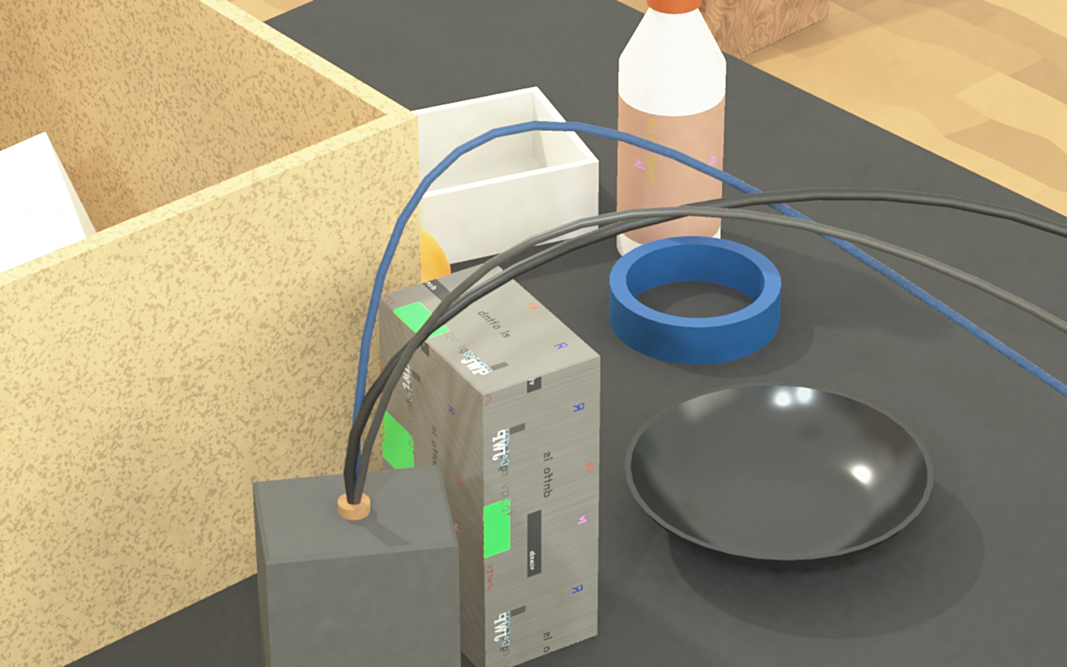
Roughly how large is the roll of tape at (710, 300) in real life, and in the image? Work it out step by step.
True size ≈ 9.2 cm
Edge pixels: (609, 300), (779, 300)
Apparent size = 779 - 609 = 170 px
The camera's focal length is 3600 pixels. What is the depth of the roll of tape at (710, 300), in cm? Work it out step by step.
Distance from the camera = focal length * true size / apparent size = 3600 * 9.2 / 170 = 194.8 cm
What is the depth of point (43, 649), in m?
1.70
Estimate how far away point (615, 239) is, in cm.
204.4
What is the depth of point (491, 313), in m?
1.68
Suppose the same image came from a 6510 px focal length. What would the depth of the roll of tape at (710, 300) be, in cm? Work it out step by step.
Distance from the camera = focal length * true size / apparent size = 6510 * 9.2 / 170 = 352.3 cm
